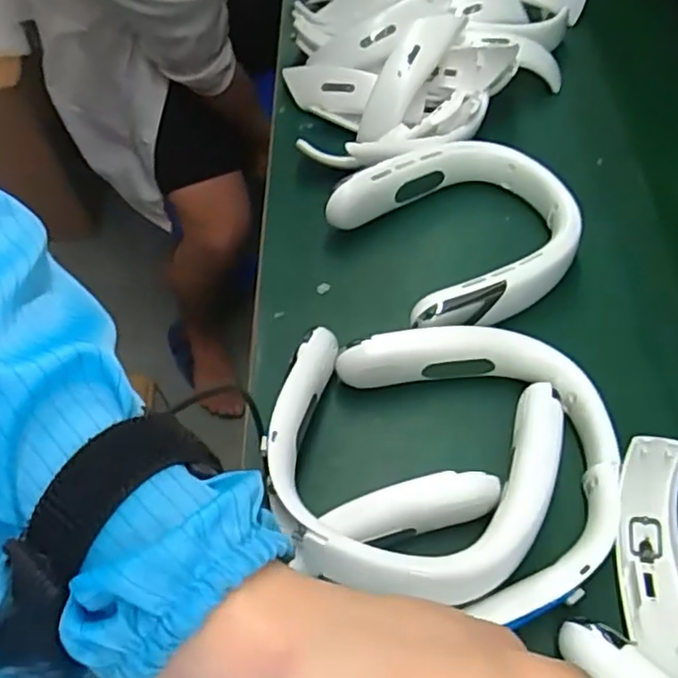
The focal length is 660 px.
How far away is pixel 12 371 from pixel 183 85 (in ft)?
3.055

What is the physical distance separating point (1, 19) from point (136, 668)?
5.503 ft

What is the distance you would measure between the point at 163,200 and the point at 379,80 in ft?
1.828

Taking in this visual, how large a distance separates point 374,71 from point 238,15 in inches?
27.51

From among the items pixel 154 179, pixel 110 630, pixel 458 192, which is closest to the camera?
pixel 110 630

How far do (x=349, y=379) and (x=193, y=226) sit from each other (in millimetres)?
625

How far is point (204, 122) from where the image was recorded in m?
1.054

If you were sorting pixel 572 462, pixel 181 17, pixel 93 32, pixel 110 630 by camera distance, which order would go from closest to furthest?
pixel 110 630, pixel 572 462, pixel 181 17, pixel 93 32

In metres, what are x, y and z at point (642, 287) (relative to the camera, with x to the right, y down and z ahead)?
(0.354, -0.060, 0.774)

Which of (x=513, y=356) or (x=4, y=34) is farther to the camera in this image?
(x=4, y=34)

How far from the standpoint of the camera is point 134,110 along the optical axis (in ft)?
3.476

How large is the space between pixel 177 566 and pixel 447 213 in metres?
0.570

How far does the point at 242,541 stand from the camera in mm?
163

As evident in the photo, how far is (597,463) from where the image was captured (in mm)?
482

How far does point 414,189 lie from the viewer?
26.31 inches

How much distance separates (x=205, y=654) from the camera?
5.91 inches

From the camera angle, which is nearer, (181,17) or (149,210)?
(181,17)

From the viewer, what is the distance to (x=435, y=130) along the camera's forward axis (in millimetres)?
680

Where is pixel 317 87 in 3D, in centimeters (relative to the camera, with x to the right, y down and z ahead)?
(-2.4, -28.1, 74.4)

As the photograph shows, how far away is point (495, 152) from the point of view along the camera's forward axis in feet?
2.143

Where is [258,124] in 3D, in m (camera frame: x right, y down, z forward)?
(-0.127, -0.338, 1.046)

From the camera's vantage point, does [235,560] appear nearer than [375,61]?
Yes

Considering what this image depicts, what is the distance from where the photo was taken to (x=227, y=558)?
158mm
